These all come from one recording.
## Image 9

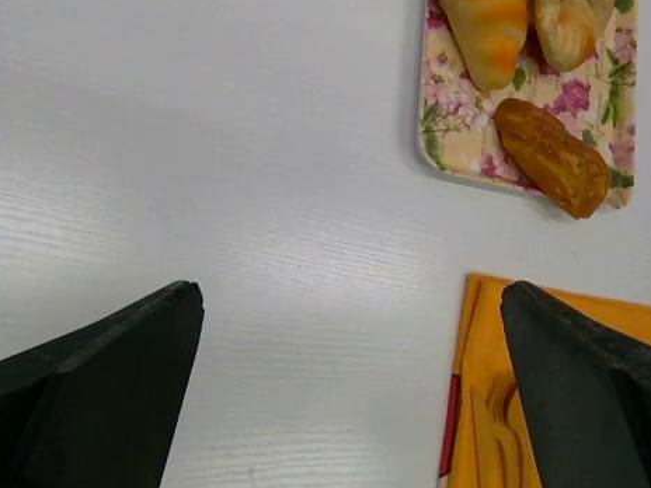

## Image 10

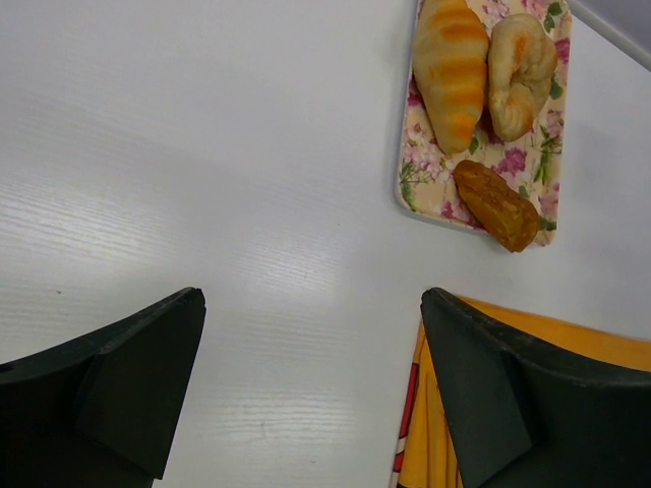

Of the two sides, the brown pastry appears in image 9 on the right.
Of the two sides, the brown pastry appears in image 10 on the right.
